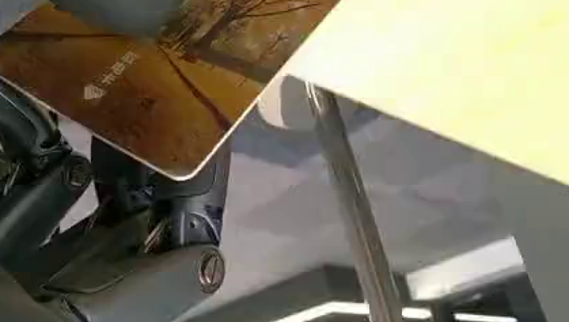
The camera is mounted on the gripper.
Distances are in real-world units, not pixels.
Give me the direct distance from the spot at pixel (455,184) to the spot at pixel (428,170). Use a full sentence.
In the real scene, the spot at pixel (455,184) and the spot at pixel (428,170) are separated by 0.24 m, point to point.

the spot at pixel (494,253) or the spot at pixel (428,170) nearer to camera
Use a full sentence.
From the camera's viewpoint, the closer of the spot at pixel (494,253) and the spot at pixel (428,170) is the spot at pixel (428,170).

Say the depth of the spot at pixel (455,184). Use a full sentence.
The distance between the camera and the spot at pixel (455,184) comes out to 2.62 m.

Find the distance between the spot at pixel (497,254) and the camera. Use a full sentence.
The photo places the spot at pixel (497,254) at a depth of 3.51 m.

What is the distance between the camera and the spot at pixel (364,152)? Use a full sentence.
The distance between the camera and the spot at pixel (364,152) comes out to 2.17 m.

